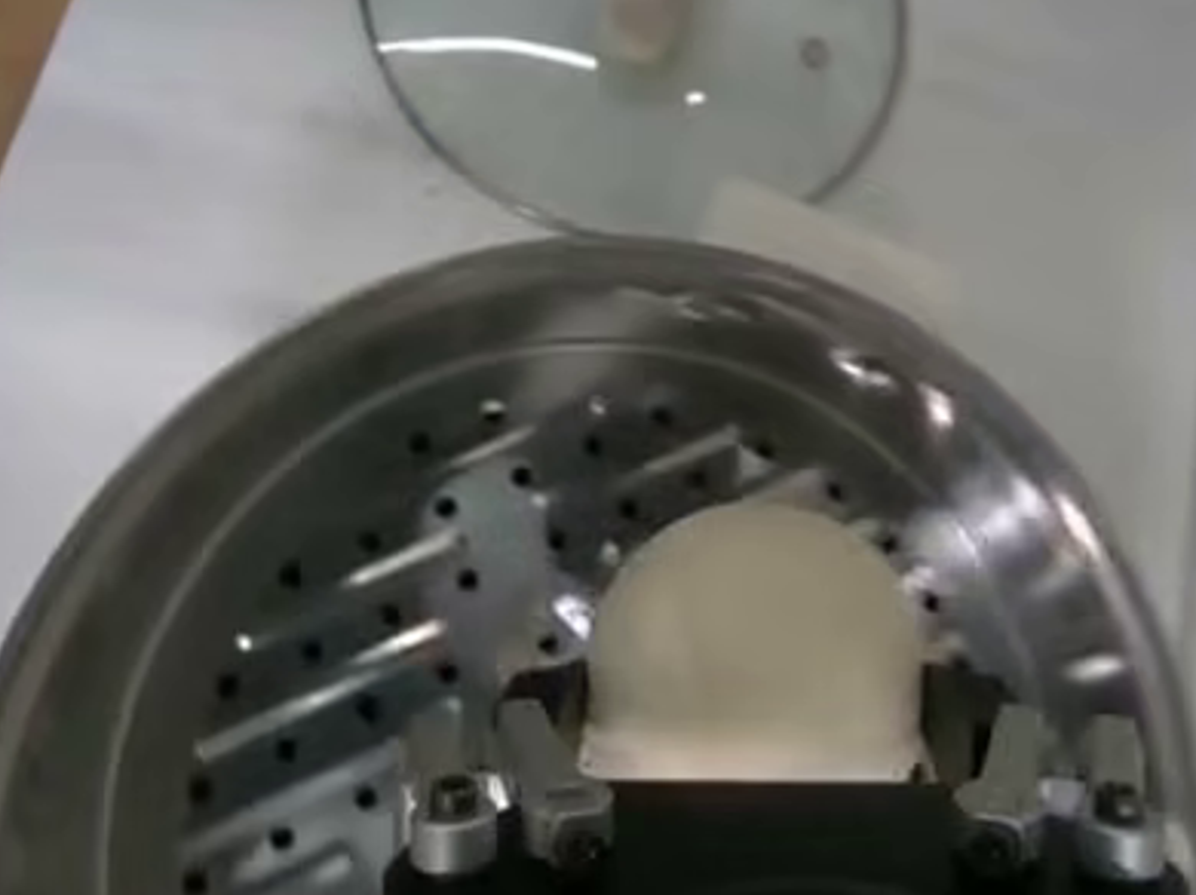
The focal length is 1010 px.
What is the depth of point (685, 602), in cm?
22.2
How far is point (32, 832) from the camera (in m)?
0.233
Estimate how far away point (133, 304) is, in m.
0.452
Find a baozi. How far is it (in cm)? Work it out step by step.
Location: (746, 648)
Endpoints: (593, 639), (924, 639)
Apparent size = 924 − 593 = 331 px
Real size ≈ 7.5 cm
Depth = focal length × real size ÷ apparent size = 1010 × 7.5 ÷ 331 = 22.9 cm
